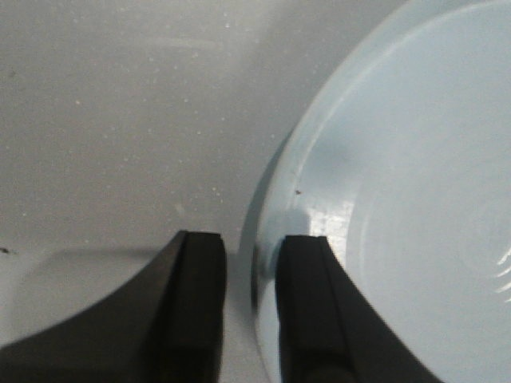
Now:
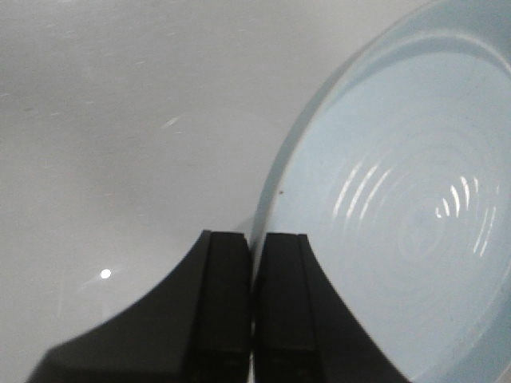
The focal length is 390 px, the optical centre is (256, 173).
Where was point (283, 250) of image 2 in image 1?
on the gripper
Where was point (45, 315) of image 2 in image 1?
[296, 161]
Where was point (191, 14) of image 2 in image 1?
out of view
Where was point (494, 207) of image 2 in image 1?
out of view
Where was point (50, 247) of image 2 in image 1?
[318, 44]
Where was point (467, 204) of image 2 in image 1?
out of view
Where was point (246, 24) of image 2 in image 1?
out of view
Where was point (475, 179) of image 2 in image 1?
out of view
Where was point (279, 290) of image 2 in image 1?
on the gripper
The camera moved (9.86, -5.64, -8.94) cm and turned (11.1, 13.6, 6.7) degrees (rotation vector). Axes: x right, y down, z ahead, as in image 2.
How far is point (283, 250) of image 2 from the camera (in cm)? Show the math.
Match in image 1: it moves with the camera, so can't triangulate
Estimated depth ≈ 10.6 cm
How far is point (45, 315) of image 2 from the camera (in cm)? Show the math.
Match in image 1: (296, 161)
Lens distortion: small
Corrected for the turn = (296, 161) rotated by (-11.1, -13.6, -6.7) degrees = (206, 238)
Parallax in x = 206 - 45 = 161 px
Pixels from centre = 206 - 256 = -50 px
Depth = (focal length * move right - pixels from centre * move ahead) / parallax = (390 * 9.86 - (-50) * (-8.94)) / 161 = (3845.4 - 447) / 161 = 3398.4 / 161 = 21.1 cm
